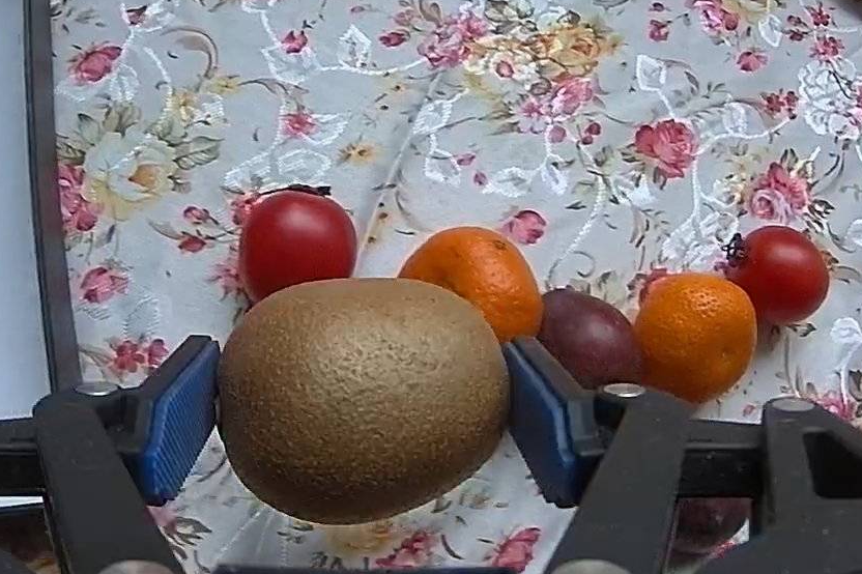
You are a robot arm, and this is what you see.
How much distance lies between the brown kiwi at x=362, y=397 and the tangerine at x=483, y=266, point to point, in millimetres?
approx 89 millimetres

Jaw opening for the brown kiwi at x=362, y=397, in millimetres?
I'd say 47 millimetres.

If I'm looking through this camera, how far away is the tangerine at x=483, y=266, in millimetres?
Close to 197 millimetres.

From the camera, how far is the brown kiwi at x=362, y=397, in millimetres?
About 113 millimetres from the camera.

